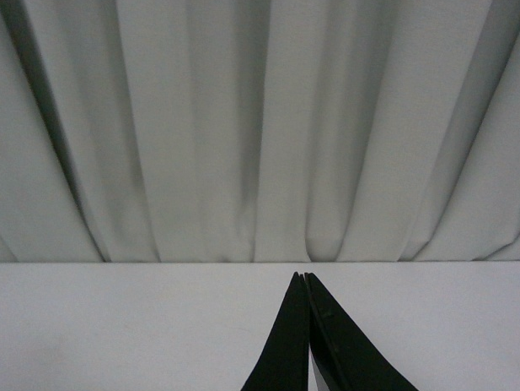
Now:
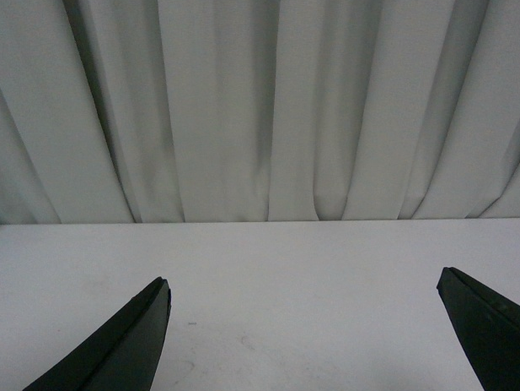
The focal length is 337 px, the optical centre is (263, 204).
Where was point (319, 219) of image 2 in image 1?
[311, 260]
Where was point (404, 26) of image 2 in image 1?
[419, 58]
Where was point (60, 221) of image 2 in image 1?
[15, 260]
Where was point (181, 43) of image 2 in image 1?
[149, 70]
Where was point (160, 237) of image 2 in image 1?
[130, 281]
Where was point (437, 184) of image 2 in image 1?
[445, 228]
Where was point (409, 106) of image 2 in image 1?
[419, 148]
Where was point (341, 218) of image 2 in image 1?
[336, 259]
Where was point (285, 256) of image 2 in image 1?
[271, 309]
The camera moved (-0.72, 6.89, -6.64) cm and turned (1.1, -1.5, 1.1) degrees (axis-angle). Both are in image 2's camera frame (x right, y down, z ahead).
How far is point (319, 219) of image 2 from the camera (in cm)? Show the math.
Same point in image 1: (311, 260)
Lens distortion: small
With the camera's turn undone = (311, 260) rotated by (-1.1, 1.5, -1.1) degrees = (321, 266)
Disparity in y = 266 − 219 = 47 px
Pixels from centre = 266 − 204 = 62 px
Depth = (focal length × move down − pixels from centre × move ahead) / disparity = (337 × 6.89 − 62 × (-6.64)) / 47 = (2321.93 − (-411.68)) / 47 = 2733.61 / 47 = 58.2 cm
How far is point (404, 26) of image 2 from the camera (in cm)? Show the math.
Same point in image 1: (419, 58)
Lens distortion: small
With the camera's turn undone = (419, 58) rotated by (-1.1, 1.5, -1.1) degrees = (426, 61)
Disparity in y = 61 − 26 = 35 px
Pixels from centre = 61 − 204 = -143 px
Depth = (focal length × move down − pixels from centre × move ahead) / disparity = (337 × 6.89 − (-143) × (-6.64)) / 35 = (2321.93 − 949.52) / 35 = 1372.41 / 35 = 39.2 cm
